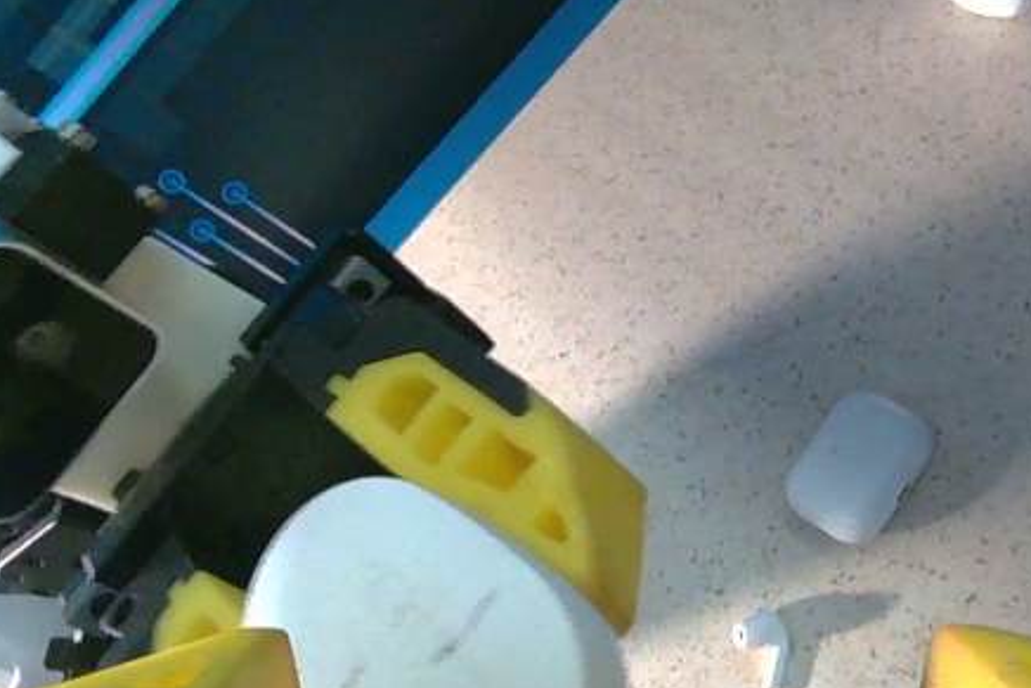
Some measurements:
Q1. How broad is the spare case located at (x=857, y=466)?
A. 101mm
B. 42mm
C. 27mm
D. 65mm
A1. B

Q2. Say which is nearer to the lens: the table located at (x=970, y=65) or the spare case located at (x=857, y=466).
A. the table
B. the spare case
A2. B

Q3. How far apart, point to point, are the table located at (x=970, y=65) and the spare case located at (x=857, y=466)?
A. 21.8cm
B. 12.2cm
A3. A

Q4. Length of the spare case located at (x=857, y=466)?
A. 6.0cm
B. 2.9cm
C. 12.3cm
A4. A

